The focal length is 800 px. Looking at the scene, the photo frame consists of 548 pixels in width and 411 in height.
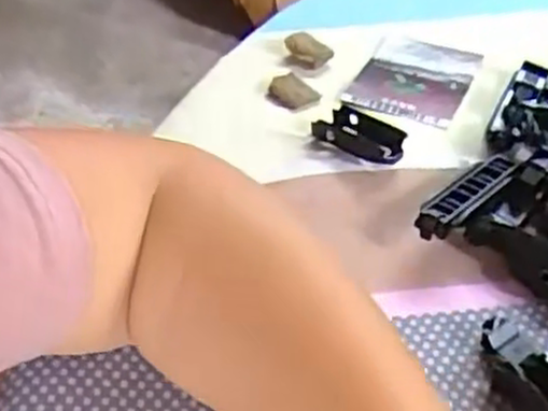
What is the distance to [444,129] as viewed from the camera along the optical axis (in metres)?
0.439

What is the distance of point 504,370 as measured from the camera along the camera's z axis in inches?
12.94

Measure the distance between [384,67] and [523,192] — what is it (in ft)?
0.409

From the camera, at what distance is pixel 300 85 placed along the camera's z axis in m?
0.458

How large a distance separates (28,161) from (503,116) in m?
0.277

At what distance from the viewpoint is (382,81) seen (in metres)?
0.475

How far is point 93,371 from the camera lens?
1.034 feet

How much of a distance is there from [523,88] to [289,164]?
0.451ft

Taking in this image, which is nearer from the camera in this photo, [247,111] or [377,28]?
[247,111]

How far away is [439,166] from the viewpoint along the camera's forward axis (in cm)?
42.0

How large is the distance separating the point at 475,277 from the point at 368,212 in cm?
5.6

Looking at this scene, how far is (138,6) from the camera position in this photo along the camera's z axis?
7.369 ft

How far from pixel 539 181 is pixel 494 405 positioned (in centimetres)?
12.5

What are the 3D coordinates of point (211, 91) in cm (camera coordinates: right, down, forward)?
(-3.7, -6.8, 47.8)

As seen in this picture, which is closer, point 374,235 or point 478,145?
point 374,235

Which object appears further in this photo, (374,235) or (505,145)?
(505,145)

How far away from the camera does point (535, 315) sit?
36.2 cm

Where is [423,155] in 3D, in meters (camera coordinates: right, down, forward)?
(0.077, -0.026, 0.420)

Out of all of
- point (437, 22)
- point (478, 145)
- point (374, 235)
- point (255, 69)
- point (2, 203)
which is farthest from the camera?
point (437, 22)

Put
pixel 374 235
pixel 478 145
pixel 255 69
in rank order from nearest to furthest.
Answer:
pixel 374 235 < pixel 478 145 < pixel 255 69

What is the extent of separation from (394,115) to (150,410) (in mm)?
220

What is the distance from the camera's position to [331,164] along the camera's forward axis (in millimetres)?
410

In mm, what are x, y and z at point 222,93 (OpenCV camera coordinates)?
(-31, -67, 475)
